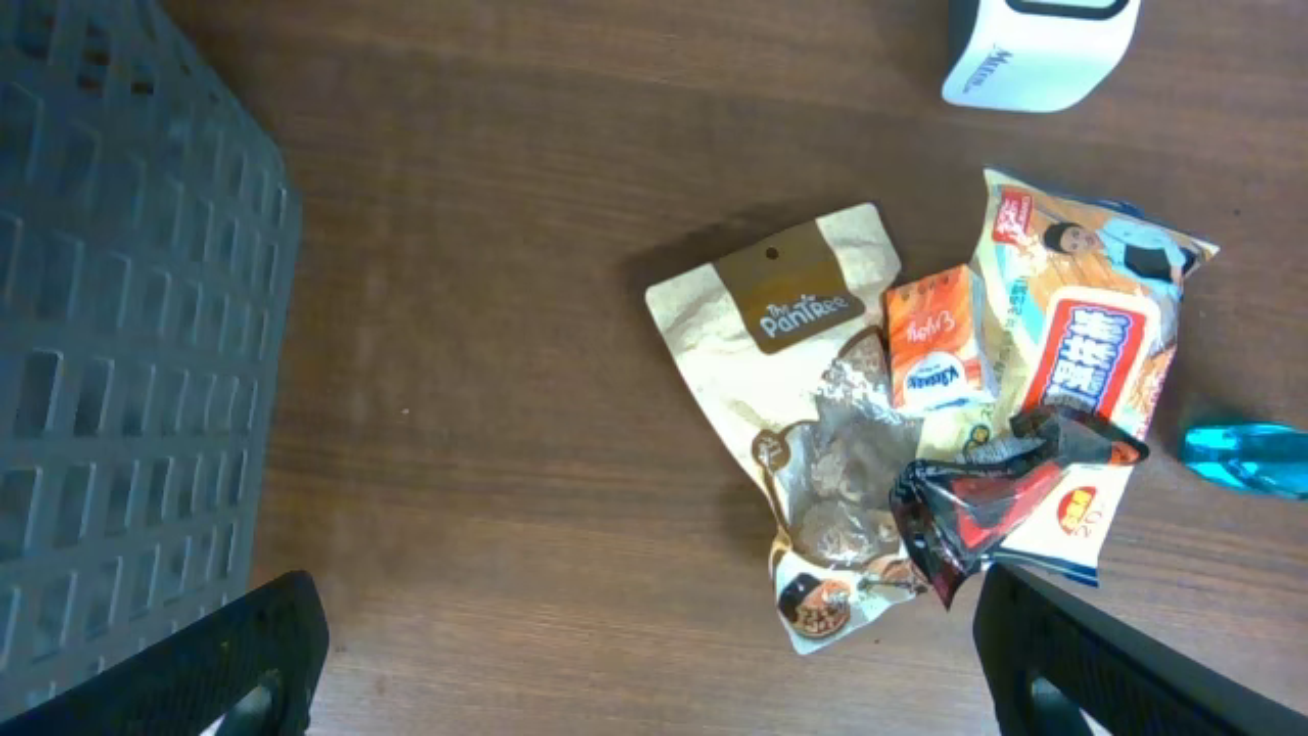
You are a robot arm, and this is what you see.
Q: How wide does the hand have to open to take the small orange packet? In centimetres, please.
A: 4.7 centimeters
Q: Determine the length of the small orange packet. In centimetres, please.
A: 7.2 centimeters
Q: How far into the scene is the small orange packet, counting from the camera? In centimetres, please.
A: 35.1 centimeters
